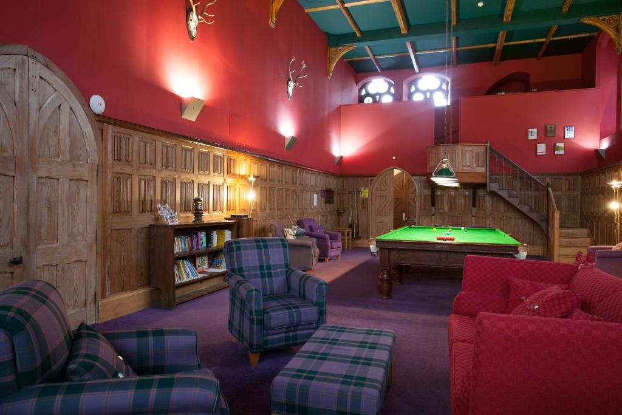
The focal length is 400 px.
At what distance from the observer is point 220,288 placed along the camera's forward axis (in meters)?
6.29

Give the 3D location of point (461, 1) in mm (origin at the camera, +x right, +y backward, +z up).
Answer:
(3622, -9594, 4941)

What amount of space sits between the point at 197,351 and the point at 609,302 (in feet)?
7.38

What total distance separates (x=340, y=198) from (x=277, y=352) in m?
9.80

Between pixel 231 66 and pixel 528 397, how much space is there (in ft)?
22.1

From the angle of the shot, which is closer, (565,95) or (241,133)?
(241,133)

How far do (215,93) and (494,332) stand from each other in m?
6.03

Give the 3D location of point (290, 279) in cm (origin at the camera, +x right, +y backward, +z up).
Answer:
(-21, -405, -73)

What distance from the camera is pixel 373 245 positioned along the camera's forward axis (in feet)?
18.9

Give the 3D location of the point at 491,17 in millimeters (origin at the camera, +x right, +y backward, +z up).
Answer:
(4637, -10258, 4863)

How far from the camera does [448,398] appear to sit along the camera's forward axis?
285 cm

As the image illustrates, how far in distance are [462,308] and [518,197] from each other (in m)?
8.86

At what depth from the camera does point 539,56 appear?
12.4 meters

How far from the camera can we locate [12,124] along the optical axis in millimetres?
3627

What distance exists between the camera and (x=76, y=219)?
14.1 ft

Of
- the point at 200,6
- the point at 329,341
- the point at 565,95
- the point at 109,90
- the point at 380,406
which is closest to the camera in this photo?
the point at 380,406

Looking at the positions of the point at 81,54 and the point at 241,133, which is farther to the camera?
the point at 241,133

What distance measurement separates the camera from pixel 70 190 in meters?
4.20

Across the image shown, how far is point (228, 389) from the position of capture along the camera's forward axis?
116 inches

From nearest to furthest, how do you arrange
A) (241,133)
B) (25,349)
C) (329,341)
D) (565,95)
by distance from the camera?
(25,349), (329,341), (241,133), (565,95)

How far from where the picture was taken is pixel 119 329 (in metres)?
4.32

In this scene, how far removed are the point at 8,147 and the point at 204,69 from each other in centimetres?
334
